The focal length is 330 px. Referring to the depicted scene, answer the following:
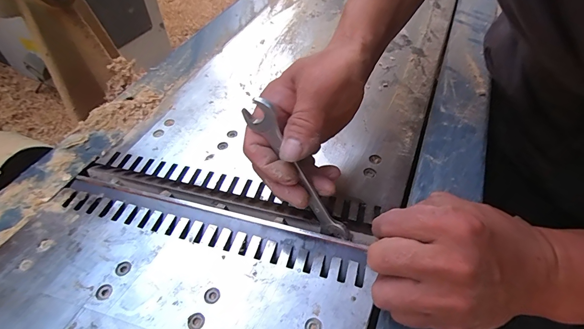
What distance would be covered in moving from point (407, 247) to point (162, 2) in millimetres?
2618

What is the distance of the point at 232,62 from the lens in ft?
1.567

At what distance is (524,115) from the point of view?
0.384 m

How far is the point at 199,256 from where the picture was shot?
276 mm

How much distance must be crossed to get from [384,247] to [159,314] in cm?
17.2

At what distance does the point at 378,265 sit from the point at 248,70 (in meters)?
0.334

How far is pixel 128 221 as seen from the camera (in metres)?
0.302

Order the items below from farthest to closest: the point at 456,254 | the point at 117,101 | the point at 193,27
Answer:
the point at 193,27, the point at 117,101, the point at 456,254

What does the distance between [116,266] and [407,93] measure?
1.197 ft

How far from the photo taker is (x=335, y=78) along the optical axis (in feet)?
0.782

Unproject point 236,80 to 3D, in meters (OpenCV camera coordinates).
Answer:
(-0.075, -0.113, 0.445)

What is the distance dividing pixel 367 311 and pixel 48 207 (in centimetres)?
30.5

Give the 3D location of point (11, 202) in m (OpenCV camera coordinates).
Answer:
(-0.275, 0.037, 0.323)

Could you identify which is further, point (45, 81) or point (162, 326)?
point (45, 81)

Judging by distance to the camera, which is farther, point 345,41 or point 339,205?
point 339,205

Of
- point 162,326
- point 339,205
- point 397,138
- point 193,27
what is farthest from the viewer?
point 193,27

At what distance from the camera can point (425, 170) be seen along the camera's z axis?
13.01 inches

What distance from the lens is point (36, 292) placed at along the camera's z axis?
26.0cm

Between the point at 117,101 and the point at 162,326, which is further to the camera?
the point at 117,101

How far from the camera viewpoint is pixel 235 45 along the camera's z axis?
0.512 meters

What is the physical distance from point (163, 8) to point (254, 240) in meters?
2.422

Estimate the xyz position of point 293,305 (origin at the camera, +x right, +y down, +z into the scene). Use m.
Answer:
(0.001, 0.105, 0.247)

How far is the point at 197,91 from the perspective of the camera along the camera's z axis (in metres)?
0.434
